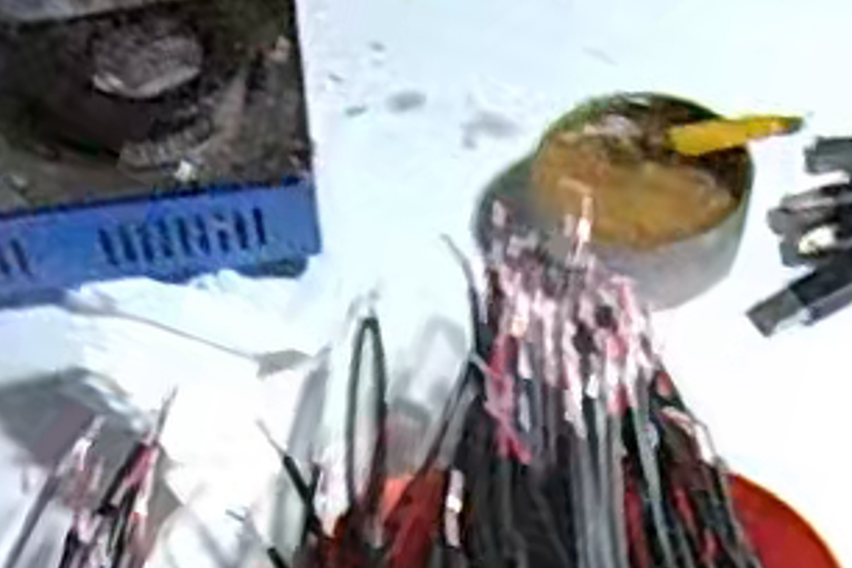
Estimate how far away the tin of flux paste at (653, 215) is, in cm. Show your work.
Edges: (527, 189), (752, 189)
Actual size ~ 6.7 cm
Size in pixels = 752 - 527 = 225 px
Focal length ~ 1580 px
Distance from the camera = focal length * actual size / size in pixels = 1580 * 6.7 / 225 = 47.0 cm
